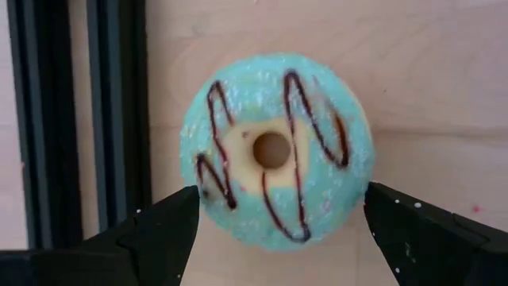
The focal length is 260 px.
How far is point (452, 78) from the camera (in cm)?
10.8
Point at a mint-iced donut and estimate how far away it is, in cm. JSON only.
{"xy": [274, 151], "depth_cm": 10.6}
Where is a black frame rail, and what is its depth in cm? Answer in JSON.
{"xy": [111, 119], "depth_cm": 14.2}
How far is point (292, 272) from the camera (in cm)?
13.4
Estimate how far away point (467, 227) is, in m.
0.065
